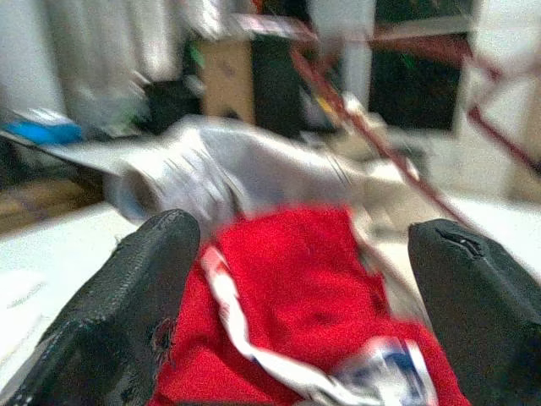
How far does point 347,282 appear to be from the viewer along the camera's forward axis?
0.316 meters

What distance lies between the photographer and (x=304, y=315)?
0.285 meters

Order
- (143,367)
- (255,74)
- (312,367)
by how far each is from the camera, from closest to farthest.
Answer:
(143,367), (312,367), (255,74)

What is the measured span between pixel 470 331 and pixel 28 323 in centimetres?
42.6

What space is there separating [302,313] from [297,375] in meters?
0.057

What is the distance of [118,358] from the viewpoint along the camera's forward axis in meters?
0.060

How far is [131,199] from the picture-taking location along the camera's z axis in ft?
1.147

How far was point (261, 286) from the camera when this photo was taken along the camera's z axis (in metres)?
0.305

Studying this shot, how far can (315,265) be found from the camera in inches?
12.59

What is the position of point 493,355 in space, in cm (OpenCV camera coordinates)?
(4.2, 2.9, 6.6)

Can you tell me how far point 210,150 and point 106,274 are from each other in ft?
1.068

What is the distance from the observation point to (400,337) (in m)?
0.237

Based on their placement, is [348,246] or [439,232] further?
[348,246]

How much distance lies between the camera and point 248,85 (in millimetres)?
951

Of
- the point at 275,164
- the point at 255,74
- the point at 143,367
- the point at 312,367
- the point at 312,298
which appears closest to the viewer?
the point at 143,367

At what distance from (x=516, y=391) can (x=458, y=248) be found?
0.028 m

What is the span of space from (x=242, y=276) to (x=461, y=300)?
0.250 metres

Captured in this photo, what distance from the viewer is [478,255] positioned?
0.073 meters

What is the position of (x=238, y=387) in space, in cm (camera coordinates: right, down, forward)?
(-2.4, 13.4, 25.0)

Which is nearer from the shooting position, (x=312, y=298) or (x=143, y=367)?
(x=143, y=367)

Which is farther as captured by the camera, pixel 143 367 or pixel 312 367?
pixel 312 367

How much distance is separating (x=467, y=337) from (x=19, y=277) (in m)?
0.524

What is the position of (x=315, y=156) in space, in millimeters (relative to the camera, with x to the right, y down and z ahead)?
(50, -53, 396)
